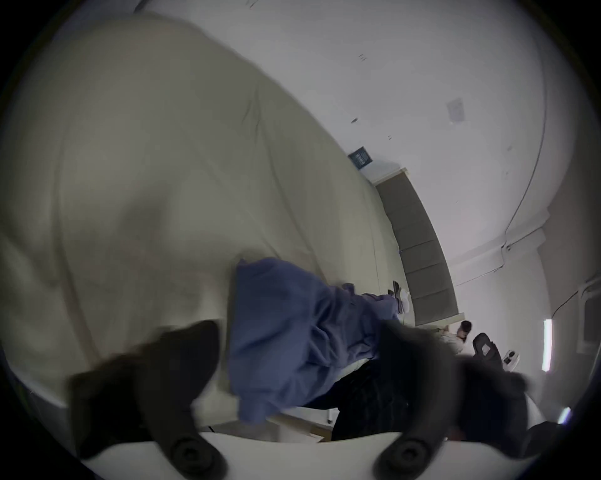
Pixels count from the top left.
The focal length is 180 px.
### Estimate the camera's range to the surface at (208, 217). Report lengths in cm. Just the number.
16.9

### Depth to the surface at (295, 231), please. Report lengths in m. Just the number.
0.290

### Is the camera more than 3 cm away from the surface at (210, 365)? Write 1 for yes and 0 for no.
1

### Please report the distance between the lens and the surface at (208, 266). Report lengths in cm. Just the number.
15.1

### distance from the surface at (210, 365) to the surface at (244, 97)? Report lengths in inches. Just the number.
17.6

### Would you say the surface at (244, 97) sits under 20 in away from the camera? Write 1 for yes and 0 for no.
1

